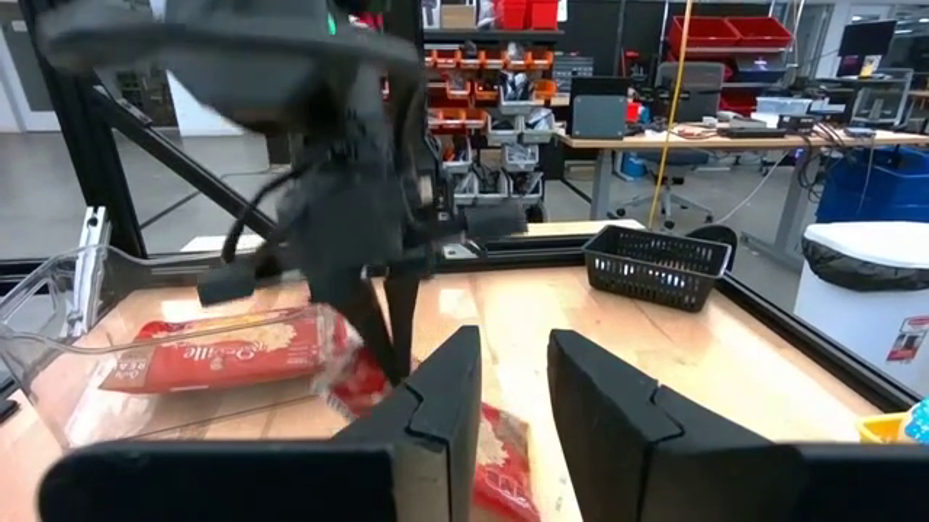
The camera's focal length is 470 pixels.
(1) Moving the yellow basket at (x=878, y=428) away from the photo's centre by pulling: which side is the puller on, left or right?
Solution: Right
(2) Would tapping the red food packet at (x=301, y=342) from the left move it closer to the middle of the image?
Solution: Yes
